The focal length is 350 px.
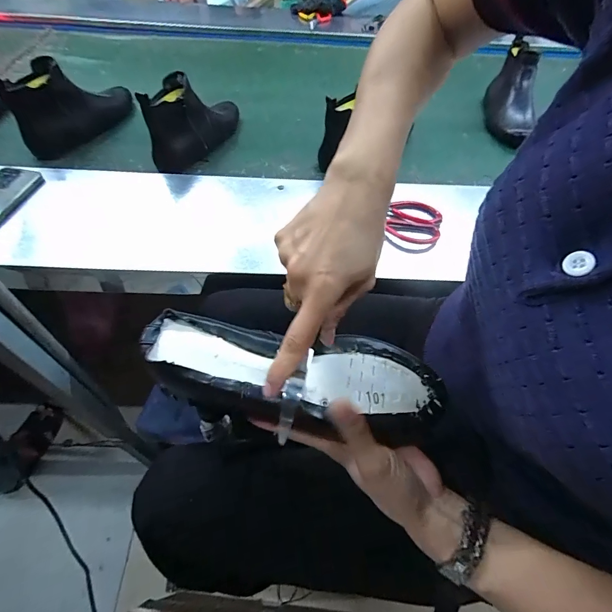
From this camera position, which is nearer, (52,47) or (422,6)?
(422,6)

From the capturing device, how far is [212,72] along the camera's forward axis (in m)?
0.897

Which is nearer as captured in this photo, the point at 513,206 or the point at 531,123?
the point at 513,206

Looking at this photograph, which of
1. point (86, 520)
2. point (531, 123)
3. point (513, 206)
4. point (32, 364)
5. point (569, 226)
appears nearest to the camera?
point (569, 226)

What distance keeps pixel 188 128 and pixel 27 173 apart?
292 millimetres

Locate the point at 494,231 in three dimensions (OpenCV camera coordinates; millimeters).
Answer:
(111, -45, 207)

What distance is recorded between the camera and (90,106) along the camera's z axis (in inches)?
27.72

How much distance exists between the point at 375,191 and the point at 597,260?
0.130 m

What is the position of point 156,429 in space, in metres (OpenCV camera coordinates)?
(-0.388, 0.315, 0.913)

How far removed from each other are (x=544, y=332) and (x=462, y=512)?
169mm

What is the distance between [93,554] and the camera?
0.906 metres

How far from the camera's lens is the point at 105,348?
1051 mm

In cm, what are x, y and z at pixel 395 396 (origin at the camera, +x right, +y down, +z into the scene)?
(7.4, 7.4, 30.0)

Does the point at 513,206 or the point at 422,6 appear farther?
the point at 422,6

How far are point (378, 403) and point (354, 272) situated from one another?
4.64 inches

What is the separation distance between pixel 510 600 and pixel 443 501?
0.063m

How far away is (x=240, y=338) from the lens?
31.6 centimetres

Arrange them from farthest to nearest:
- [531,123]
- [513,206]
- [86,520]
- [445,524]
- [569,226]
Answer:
[86,520] → [531,123] → [445,524] → [513,206] → [569,226]

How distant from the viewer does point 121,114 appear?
0.764m

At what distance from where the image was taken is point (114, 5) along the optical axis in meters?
1.065

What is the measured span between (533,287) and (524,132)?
79.4 cm

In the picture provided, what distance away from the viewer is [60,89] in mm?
639

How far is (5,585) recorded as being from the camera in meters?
0.879
